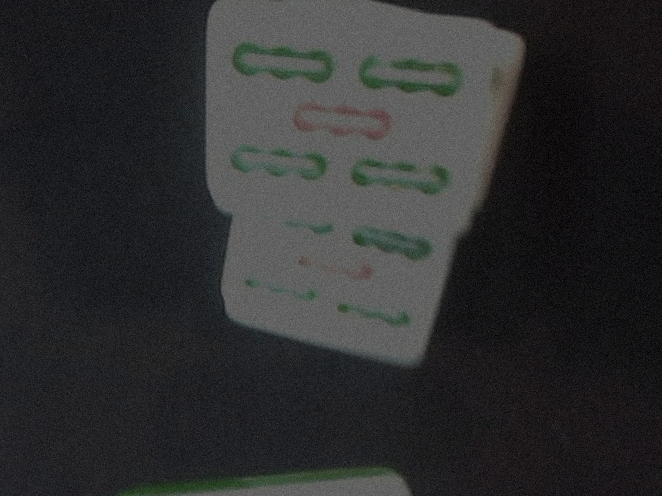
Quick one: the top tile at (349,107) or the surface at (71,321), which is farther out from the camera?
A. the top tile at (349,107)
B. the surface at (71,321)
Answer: B
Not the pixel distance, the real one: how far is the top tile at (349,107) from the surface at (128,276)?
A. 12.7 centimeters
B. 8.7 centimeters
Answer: B
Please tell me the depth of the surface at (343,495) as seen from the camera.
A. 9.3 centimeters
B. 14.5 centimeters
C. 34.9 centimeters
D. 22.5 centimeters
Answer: A
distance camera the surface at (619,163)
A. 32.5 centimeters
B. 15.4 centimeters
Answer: B
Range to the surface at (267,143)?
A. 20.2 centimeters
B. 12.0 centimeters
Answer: B
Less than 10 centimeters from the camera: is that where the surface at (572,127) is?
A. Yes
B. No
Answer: B
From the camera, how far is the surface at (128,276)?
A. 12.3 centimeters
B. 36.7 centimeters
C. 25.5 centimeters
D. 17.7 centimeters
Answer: D
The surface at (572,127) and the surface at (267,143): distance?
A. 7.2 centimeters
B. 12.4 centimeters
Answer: A
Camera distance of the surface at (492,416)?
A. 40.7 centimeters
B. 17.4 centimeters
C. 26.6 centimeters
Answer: B
